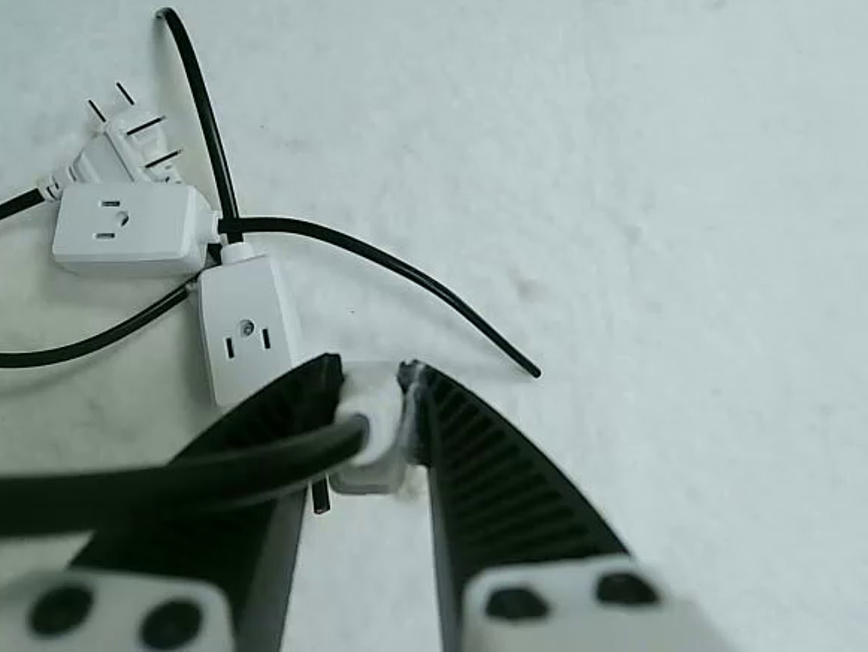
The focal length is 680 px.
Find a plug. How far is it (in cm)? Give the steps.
Pixel: (248, 319)
Opposite edges: (203, 329), (294, 316)
Size in pixels = √((294 − 203)² + (329 − 316)²) = 92 px
Real size ≈ 3.0 cm
Depth = focal length × real size ÷ size in pixels = 680 × 3.0 ÷ 92 = 22.2 cm
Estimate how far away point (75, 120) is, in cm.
27.1
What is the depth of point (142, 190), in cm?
23.6
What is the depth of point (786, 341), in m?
0.24
